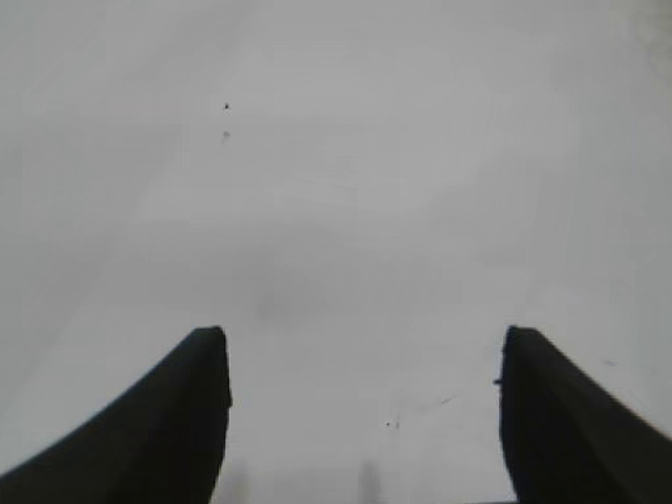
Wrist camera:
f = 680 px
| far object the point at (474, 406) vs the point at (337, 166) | point at (337, 166) |
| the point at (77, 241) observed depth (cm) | 38.4 |
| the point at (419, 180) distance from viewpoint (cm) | 38.2 |
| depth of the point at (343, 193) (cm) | 38.3 |
